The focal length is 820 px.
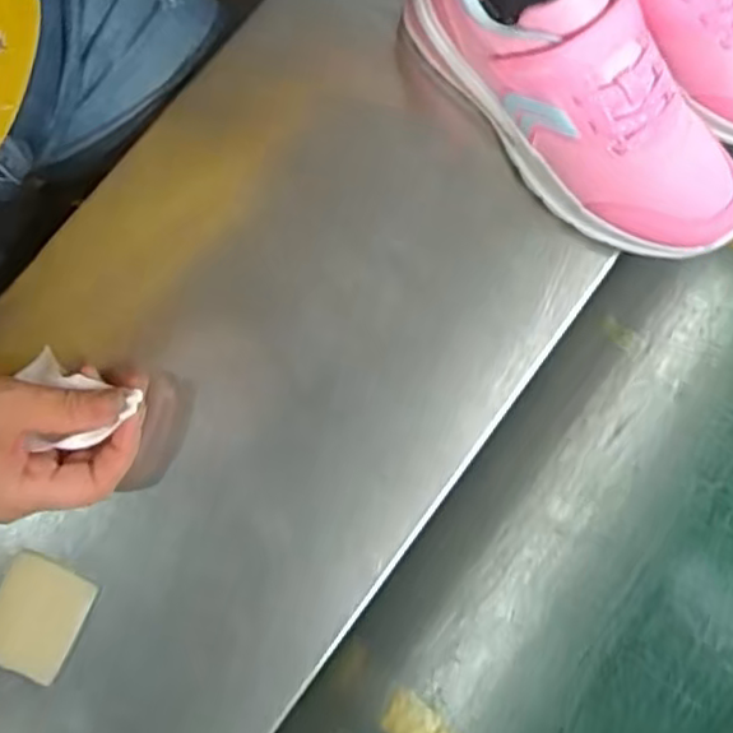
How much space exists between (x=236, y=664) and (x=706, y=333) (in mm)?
339

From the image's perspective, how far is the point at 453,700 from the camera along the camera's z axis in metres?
0.53

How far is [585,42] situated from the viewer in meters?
0.39

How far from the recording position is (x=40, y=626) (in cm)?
49.3

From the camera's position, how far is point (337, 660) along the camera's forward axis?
522 mm

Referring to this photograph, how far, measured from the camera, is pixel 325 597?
502mm

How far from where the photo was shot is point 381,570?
0.50 metres

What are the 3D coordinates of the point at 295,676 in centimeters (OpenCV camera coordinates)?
(-4.0, 15.9, 50.0)

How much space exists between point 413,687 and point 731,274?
31.1 cm

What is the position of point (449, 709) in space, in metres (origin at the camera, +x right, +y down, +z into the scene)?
(0.046, 0.185, 0.530)

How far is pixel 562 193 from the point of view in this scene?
1.543ft

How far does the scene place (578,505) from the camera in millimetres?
528

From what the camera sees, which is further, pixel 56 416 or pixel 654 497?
pixel 654 497

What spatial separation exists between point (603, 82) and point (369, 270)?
0.569 feet

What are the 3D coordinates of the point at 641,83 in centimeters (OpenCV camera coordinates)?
(14.4, -14.9, 41.2)

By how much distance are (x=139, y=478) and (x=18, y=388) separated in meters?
0.10

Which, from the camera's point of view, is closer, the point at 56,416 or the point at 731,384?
the point at 56,416

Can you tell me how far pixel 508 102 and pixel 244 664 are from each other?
34.6cm

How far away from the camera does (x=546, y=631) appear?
536mm

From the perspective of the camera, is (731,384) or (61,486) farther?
(731,384)

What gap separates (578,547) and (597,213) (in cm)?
20.0
